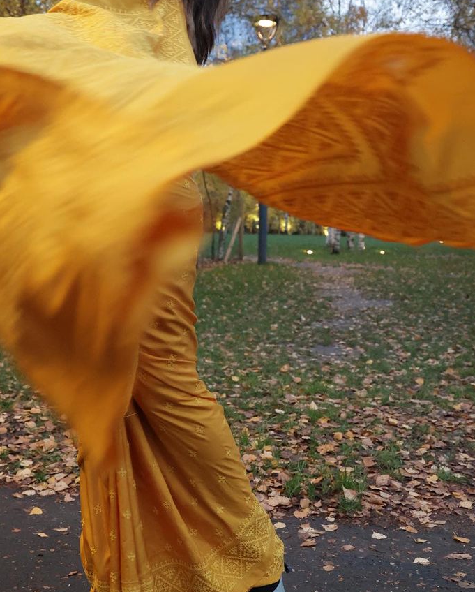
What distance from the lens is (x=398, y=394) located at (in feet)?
22.6

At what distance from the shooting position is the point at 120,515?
7.71ft

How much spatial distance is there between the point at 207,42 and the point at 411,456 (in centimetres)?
360

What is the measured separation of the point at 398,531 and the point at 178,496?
179 cm

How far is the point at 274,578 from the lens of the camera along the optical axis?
2.61m

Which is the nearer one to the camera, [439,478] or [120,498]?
[120,498]

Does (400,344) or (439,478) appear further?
(400,344)

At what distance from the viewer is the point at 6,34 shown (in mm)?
1711

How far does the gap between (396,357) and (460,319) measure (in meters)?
3.50

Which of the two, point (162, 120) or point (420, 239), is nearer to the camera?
point (162, 120)

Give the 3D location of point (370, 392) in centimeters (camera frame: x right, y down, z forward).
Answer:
(131, 94, 691)

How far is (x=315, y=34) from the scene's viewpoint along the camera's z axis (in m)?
23.4

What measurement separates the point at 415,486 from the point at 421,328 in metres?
6.52

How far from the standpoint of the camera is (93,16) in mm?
2016

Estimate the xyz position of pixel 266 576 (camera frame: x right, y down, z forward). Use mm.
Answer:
(101, 1003, 2577)

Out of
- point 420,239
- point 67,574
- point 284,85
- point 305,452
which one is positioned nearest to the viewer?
point 284,85

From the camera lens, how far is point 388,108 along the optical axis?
1.84 meters

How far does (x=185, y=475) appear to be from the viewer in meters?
2.42

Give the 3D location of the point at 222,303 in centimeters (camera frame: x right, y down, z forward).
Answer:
(-28, 12, 1281)

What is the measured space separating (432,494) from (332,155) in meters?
2.92

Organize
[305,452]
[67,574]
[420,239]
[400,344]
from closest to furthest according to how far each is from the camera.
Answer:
1. [420,239]
2. [67,574]
3. [305,452]
4. [400,344]

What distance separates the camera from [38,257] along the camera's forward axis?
127 centimetres

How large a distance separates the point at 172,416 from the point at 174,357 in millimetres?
200
